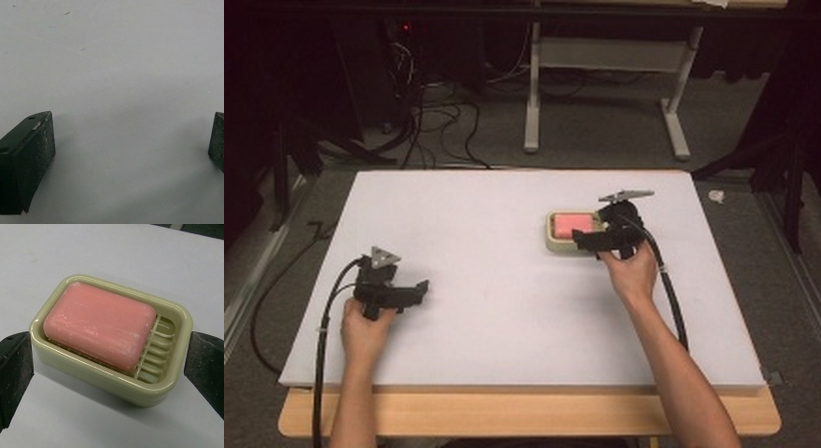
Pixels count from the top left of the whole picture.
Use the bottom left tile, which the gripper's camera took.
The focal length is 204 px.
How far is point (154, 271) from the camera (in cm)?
23.6
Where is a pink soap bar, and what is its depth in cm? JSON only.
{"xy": [100, 327], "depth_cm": 14.9}
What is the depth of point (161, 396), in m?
0.141
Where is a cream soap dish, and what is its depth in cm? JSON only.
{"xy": [114, 380], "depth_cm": 14.4}
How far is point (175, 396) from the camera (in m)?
0.165
